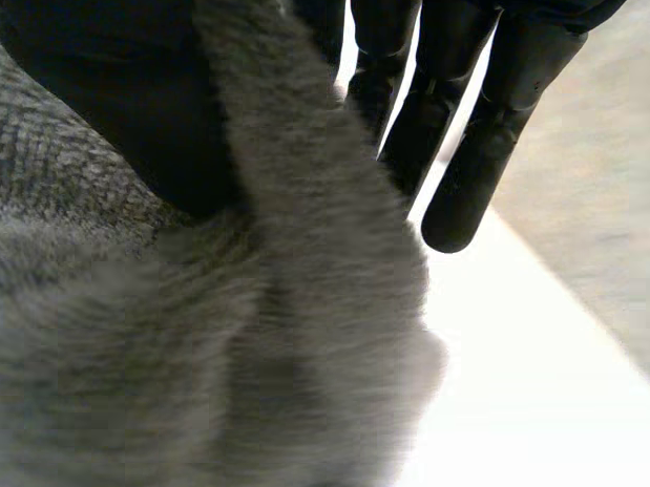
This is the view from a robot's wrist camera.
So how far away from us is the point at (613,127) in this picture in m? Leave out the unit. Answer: 0.582
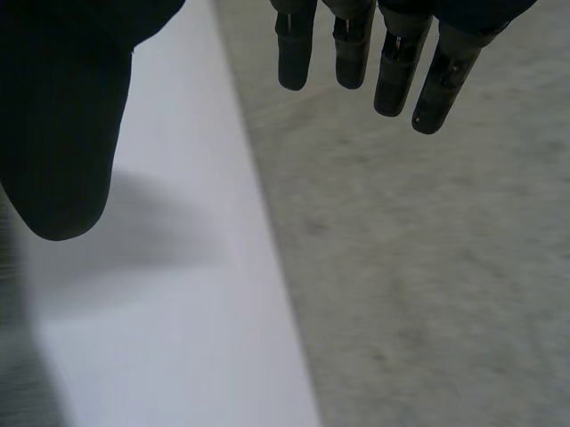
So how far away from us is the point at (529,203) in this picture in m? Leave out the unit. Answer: 0.451
